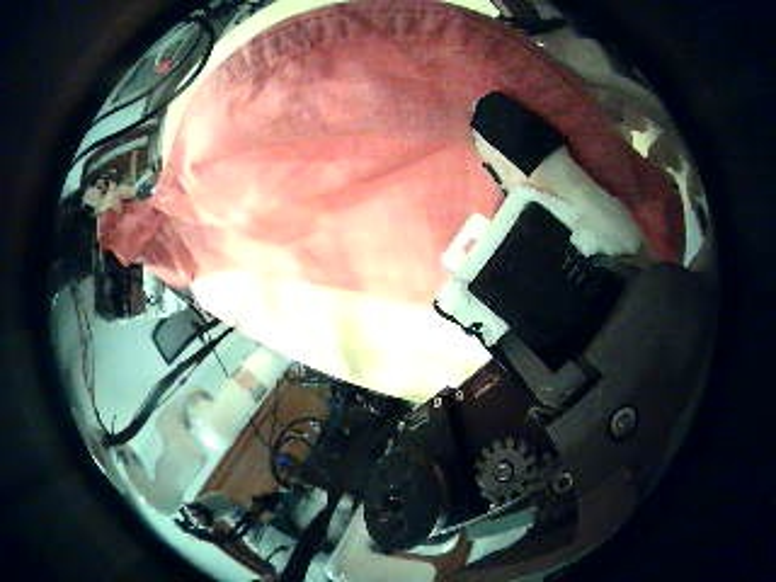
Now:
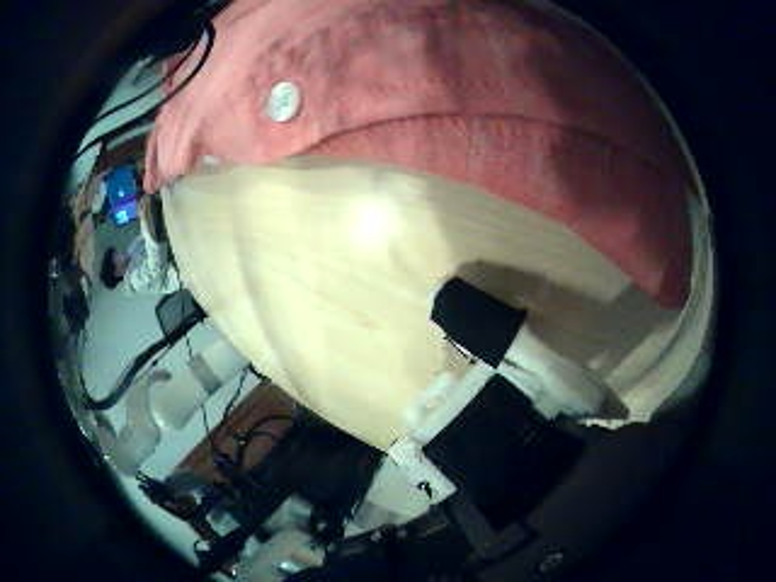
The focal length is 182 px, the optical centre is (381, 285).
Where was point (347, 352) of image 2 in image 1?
[428, 318]
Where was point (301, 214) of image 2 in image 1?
[418, 251]
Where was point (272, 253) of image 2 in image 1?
[388, 269]
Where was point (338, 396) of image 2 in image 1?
[406, 357]
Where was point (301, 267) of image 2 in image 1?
[411, 275]
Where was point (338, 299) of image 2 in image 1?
[431, 289]
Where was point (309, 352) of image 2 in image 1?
[394, 327]
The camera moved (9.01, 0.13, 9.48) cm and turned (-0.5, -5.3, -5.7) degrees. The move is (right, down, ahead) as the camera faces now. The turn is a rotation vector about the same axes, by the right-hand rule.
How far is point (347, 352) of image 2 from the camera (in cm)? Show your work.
In image 1: (428, 318)
Lens distortion: small
With the camera's turn undone = (428, 318) rotated by (0.5, 5.3, 5.7) degrees = (443, 323)
Disparity in x = 443 − 347 = 96 px
Pixels from centre = 443 − 381 = 62 px
Depth = (focal length × move right − pixels from centre × move ahead) ÷ disparity = (182 × 9.01 − 62 × 9.48) ÷ 96 = (1639.82 − 587.76) ÷ 96 = 1052.06 ÷ 96 = 11.0 cm
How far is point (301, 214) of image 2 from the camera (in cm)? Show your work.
In image 1: (418, 251)
Lens distortion: small
With the camera's turn undone = (418, 251) rotated by (0.5, 5.3, 5.7) degrees = (439, 253)
Disparity in x = 439 − 301 = 138 px
Pixels from centre = 439 − 381 = 58 px
Depth = (focal length × move right − pixels from centre × move ahead) ÷ disparity = (182 × 9.01 − 58 × 9.48) ÷ 138 = (1639.82 − 549.84) ÷ 138 = 1089.98 ÷ 138 = 7.9 cm
